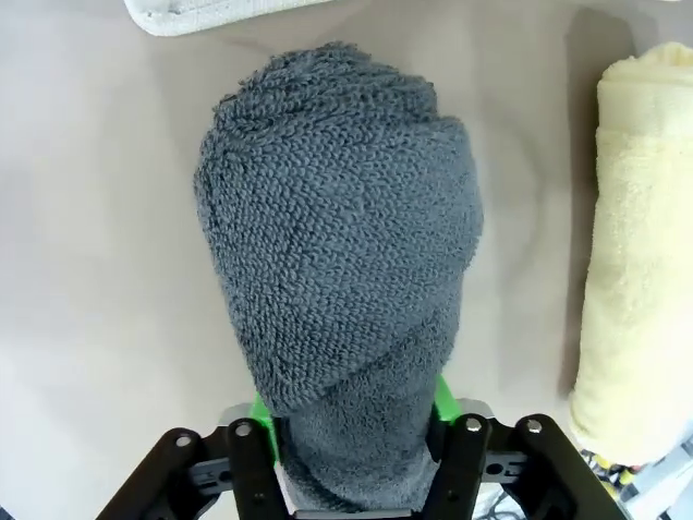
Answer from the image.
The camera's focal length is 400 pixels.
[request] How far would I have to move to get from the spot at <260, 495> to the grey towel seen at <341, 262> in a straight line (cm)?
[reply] 5.7 cm
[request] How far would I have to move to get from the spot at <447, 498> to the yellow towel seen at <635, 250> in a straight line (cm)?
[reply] 12.7 cm
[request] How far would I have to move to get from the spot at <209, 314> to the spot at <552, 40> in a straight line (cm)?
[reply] 19.3 cm
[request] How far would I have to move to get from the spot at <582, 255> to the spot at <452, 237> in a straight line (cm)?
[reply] 13.2 cm
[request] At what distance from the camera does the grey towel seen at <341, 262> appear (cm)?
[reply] 8.7 cm
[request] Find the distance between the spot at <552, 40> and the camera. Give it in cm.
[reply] 13.8 cm
